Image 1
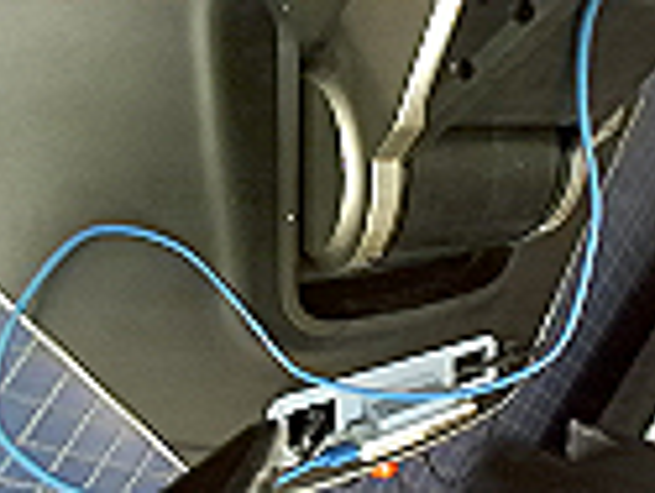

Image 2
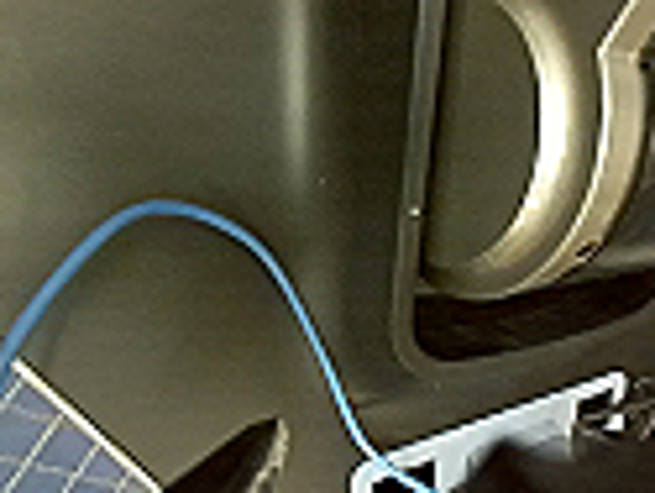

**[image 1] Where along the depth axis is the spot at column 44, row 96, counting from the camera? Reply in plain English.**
About 9.5 in.

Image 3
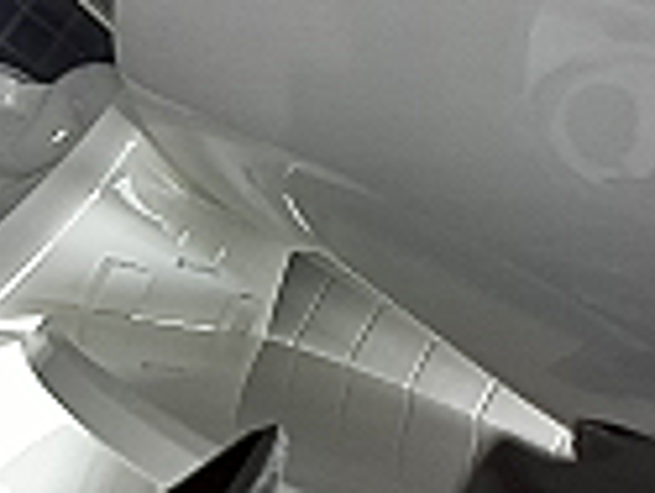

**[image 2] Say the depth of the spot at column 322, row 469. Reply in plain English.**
Roughly 8.7 in.

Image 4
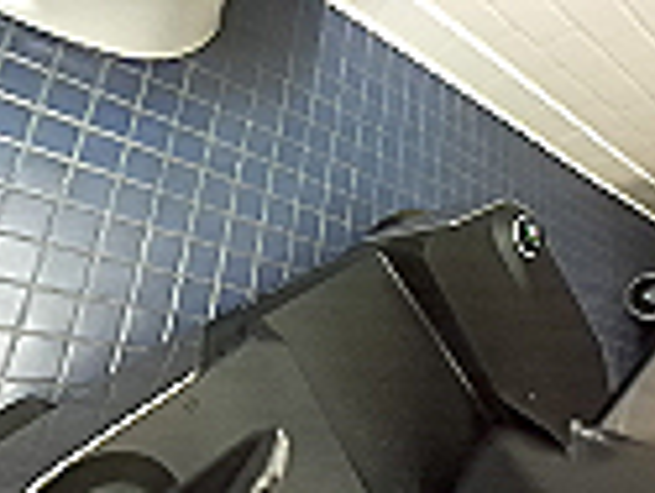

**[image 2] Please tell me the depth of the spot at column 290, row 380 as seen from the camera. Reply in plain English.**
It's about 8.1 in away.

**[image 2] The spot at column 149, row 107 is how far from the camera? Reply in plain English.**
6.5 in or so.

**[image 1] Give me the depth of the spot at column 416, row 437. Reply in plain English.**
13.7 in from the camera.

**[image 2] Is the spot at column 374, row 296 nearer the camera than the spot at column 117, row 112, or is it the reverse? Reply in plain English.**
The spot at column 117, row 112 is nearer the lens.

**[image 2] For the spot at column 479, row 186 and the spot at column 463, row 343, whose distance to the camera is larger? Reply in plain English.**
Looks like the spot at column 463, row 343.

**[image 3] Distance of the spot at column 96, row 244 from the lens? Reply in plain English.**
The camera is 12.9 in from the spot at column 96, row 244.

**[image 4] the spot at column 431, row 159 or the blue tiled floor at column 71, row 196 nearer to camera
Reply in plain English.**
The closer one is the blue tiled floor at column 71, row 196.

